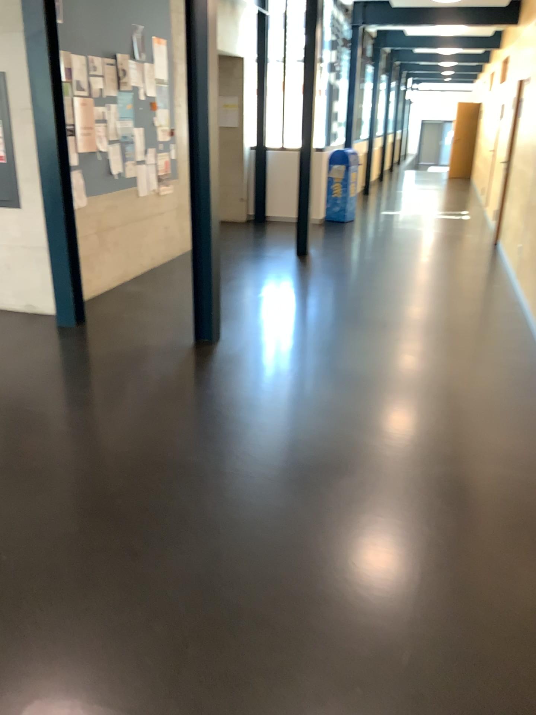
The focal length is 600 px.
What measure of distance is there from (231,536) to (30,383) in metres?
1.89

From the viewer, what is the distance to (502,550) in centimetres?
228

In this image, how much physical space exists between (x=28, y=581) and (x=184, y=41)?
3227 millimetres

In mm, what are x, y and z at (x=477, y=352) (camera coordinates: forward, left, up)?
(4246, -1494, -16)

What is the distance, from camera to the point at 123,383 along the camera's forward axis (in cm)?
364

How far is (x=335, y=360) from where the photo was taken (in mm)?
4055

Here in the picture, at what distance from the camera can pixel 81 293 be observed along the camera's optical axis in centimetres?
466

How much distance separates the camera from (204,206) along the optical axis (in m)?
4.06

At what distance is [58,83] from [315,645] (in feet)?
12.7

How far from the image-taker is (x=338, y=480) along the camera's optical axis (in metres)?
2.71

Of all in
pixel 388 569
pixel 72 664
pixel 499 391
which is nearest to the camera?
pixel 72 664

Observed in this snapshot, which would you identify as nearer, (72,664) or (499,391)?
(72,664)

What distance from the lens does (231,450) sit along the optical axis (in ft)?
9.69

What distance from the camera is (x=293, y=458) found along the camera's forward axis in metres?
2.89

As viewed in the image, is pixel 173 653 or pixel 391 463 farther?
pixel 391 463

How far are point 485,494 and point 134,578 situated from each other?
60.1 inches

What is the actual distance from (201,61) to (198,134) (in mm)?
433

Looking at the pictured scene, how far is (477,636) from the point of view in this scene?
1.90m

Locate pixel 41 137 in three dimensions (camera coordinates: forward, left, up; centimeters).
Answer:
(424, 159, 151)

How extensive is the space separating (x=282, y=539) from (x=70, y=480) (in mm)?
1002

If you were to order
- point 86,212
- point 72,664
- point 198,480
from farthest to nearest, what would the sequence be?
point 86,212 > point 198,480 > point 72,664

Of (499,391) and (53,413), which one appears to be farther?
(499,391)

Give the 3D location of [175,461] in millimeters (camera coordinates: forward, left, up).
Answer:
(2838, 432, -527)
